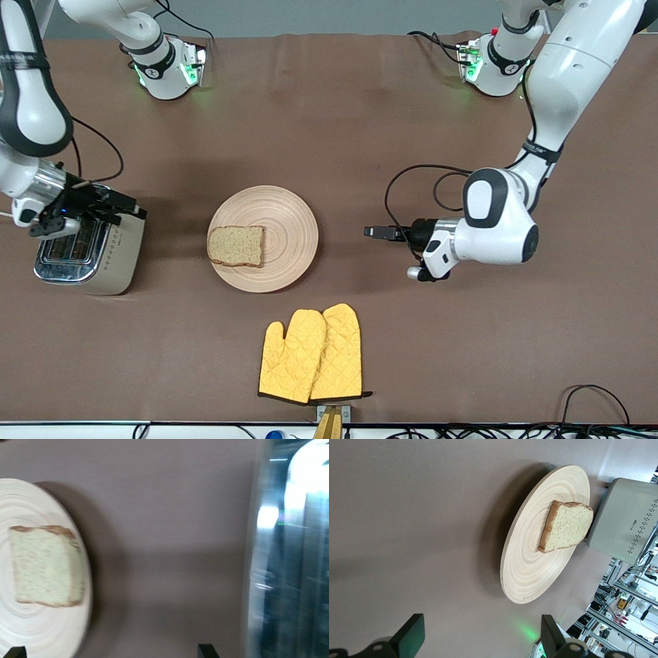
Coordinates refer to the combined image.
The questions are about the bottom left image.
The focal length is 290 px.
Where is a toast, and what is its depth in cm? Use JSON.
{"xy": [45, 567], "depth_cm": 38.6}
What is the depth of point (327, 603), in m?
0.14
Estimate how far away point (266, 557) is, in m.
0.14
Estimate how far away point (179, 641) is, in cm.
36.0
